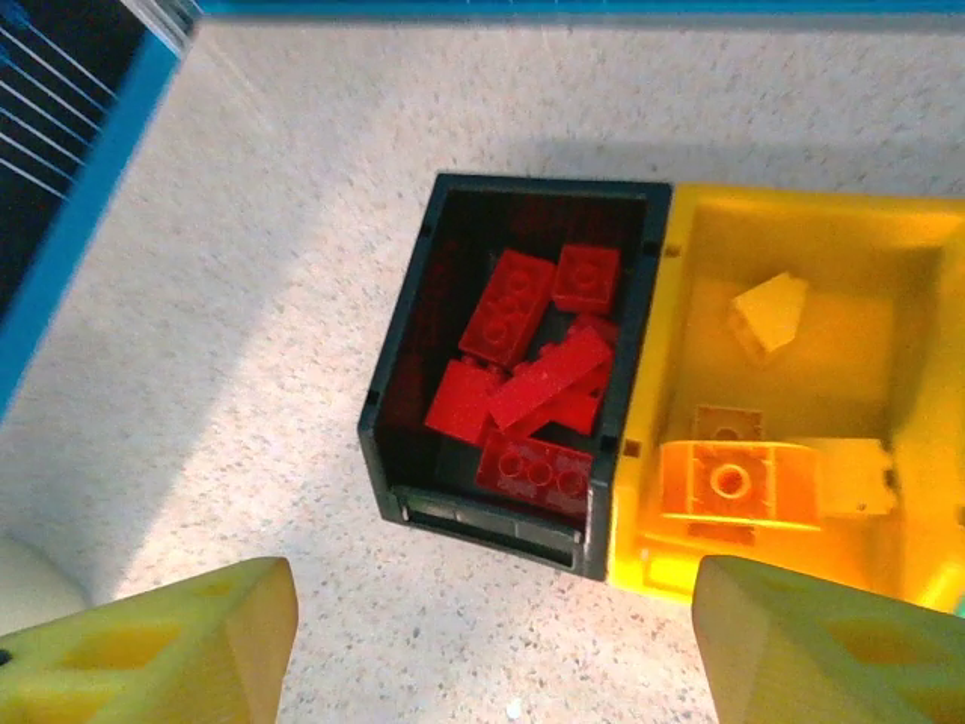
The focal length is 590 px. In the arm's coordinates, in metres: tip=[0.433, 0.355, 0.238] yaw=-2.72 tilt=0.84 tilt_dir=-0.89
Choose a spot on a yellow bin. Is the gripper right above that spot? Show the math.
Yellow bin: pixel (819, 460)
Spot straight below the gripper: (612, 582)
Gap right in the image ≈ 0.093 m
Gap up in the image ≈ 0.048 m
Image right, in the arm's axes = (cos(yaw), sin(yaw)) = (cos(-2.72), sin(-2.72)) = (-0.912, -0.409)
Image up, in the arm's axes = (-sin(yaw), cos(yaw)) = (0.409, -0.912)
Move = gap right × image right + gap up × image up = 0.093 × (-0.912, -0.409) + 0.048 × (0.409, -0.912) = (-0.065, -0.082) m
Target = tip + move = (0.433, 0.355) + (-0.065, -0.082) = (0.368, 0.273) m
Length of the move = √((-0.065)² + (-0.082)²) = 0.105 m
Lined up (within 0.02 m)? 0.105 ≥ 0.02, so no
